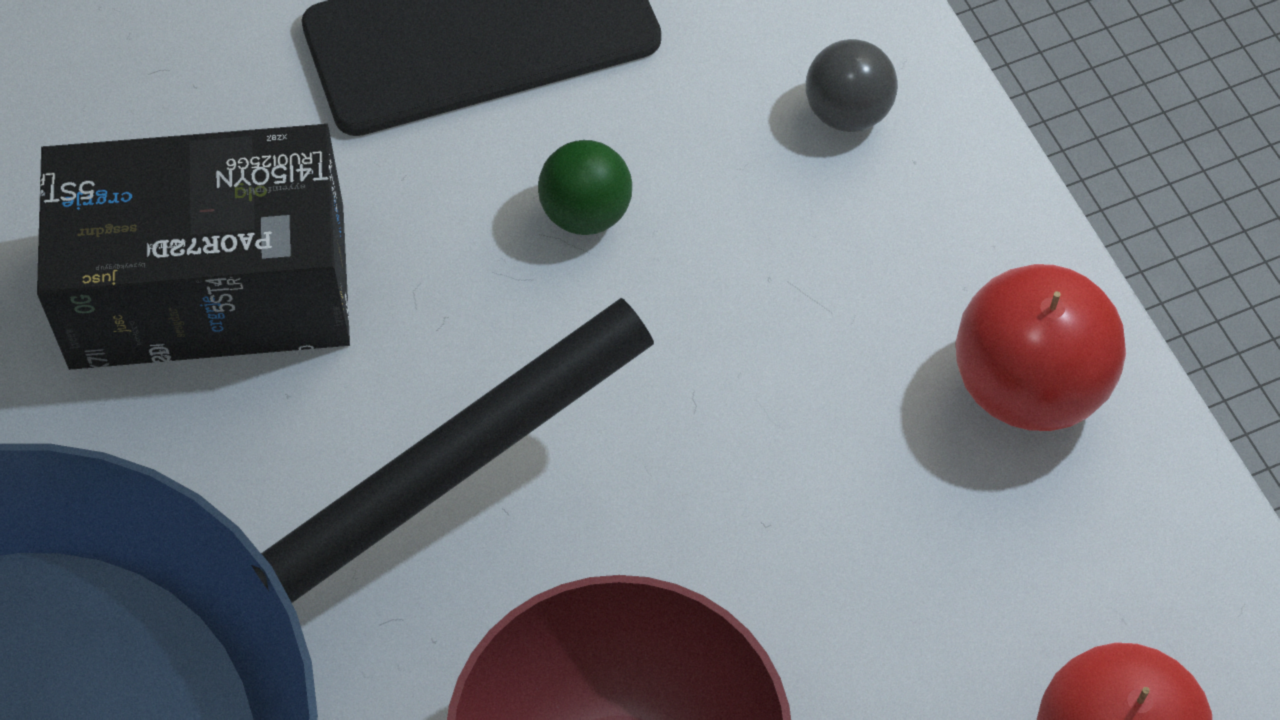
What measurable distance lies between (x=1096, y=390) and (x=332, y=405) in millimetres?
306

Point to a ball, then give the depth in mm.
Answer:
[585,187], 951 mm

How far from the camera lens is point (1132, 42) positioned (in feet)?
6.729

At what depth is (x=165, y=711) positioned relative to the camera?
2.858ft

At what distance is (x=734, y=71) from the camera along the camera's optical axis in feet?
3.367

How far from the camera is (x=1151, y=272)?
1932 mm

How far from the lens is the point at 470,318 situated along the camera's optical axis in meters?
0.962

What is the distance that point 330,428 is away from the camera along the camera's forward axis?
93.6 cm

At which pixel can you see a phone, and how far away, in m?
[462,51], 1.020 m

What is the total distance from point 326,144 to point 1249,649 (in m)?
0.414

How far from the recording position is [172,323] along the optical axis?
925mm

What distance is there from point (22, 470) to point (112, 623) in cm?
6.8

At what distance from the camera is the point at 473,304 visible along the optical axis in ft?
3.168

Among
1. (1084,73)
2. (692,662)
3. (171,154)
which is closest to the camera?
(692,662)

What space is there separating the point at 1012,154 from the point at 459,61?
24.5cm

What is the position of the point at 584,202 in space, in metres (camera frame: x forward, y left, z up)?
(0.953, 0.023, 0.065)

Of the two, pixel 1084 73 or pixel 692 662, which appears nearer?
pixel 692 662

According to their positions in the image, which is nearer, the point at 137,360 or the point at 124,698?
the point at 124,698

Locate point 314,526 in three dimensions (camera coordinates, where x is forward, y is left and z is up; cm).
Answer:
(86.1, 12.1, -6.2)
